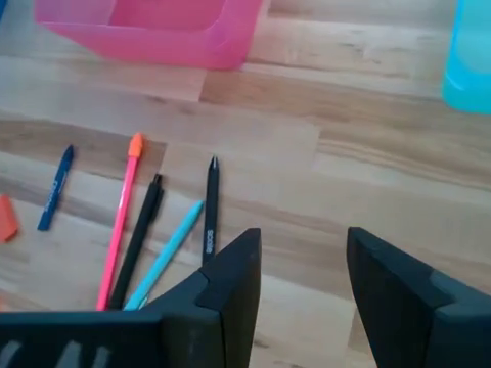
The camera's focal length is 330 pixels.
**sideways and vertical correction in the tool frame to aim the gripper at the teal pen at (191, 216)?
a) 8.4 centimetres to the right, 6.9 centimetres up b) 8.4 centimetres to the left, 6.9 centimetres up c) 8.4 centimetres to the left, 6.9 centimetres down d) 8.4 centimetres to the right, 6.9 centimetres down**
c

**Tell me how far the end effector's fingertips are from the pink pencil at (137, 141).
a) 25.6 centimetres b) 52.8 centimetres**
a

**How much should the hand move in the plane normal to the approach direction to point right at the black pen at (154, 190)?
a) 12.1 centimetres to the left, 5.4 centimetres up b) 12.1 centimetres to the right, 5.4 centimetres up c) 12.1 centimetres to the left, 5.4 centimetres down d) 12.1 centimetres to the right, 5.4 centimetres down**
c

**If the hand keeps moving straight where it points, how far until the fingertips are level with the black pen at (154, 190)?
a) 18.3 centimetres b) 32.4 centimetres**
a

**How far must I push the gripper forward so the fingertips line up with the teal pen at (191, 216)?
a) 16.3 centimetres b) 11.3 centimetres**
a

